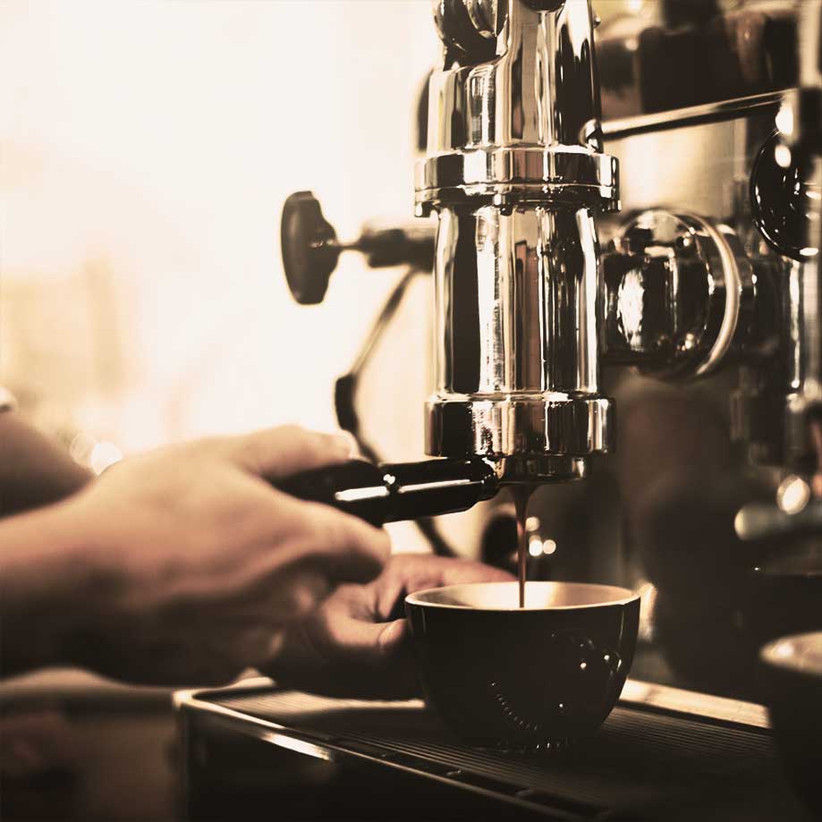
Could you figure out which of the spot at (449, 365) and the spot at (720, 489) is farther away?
spot at (720, 489)

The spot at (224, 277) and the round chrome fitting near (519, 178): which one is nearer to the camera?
round chrome fitting near (519, 178)

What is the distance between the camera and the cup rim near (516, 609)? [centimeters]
76.2

